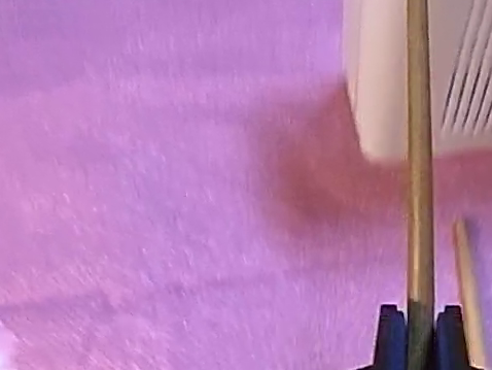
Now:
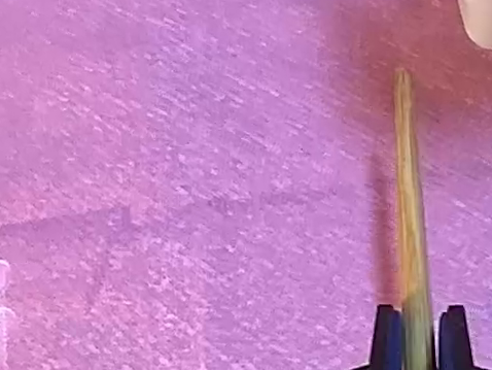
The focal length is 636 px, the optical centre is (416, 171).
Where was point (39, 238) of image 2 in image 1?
[38, 315]
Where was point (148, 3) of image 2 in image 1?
[110, 121]
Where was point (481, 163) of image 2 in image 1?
[370, 255]
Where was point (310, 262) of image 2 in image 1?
[244, 332]
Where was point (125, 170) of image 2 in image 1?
[101, 262]
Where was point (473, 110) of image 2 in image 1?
[365, 213]
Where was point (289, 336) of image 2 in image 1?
out of view
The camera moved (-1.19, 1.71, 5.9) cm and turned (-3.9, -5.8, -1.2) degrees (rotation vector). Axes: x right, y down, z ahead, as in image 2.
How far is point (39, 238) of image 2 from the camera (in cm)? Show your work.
Same point in image 1: (38, 315)
Lens distortion: too large to triangulate
Estimated depth ~ 15.8 cm
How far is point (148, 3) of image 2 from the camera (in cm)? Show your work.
Same point in image 1: (110, 121)
Lens distortion: too large to triangulate
Estimated depth ~ 20.7 cm
